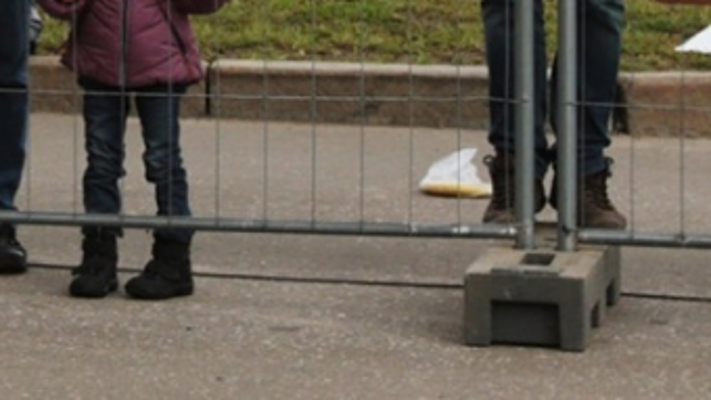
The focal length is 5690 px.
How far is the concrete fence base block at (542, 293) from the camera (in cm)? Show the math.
Endpoints: (464, 298), (618, 298)
True size ≈ 34.3 cm
Size in the image = 618 - 464 = 154 px
Distance from the camera = focal length · true size / size in the image = 5690 · 34.3 / 154 = 1267.3 cm
